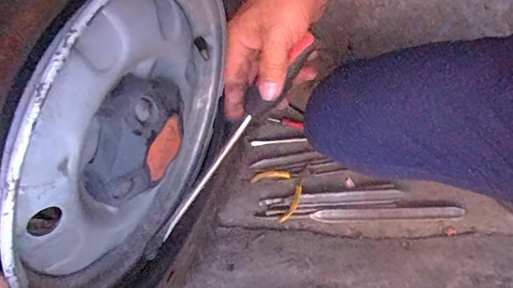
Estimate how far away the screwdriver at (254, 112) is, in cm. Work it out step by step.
Opposite edges: (315, 45), (172, 217)
Real size across the line of sight ≈ 21.8 cm
Size in pixels = √((315 - 172)² + (217 - 45)²) = 224 px
Focal length ≈ 410 px
Distance from the camera = focal length · real size / size in pixels = 410 · 21.8 / 224 = 39.9 cm
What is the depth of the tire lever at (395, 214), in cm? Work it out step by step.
Opposite edges: (308, 216), (465, 212)
Real size across the line of sight ≈ 24.0 cm
Size in pixels = √((465 - 308)² + (216 - 212)²) = 157 px
Distance from the camera = focal length · real size / size in pixels = 410 · 24.0 / 157 = 62.7 cm
